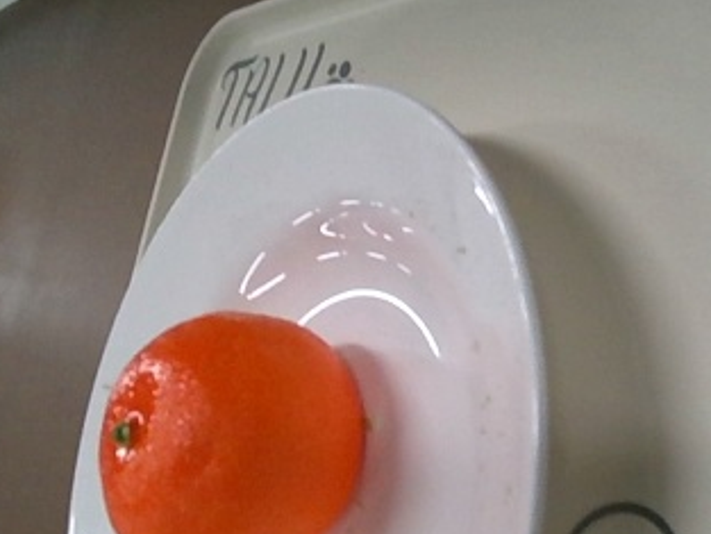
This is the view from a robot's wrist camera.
Estimate depth: the plate at pixel x=423, y=335. Tell me briefly.

Close to 24.2 centimetres.

Say how far the spot at pixel x=221, y=96 is from the plate at pixel x=423, y=335. Tell me briefly.

19.4 centimetres

please estimate depth for the spot at pixel x=253, y=89
Answer in a sentence.

That's 37.3 centimetres.

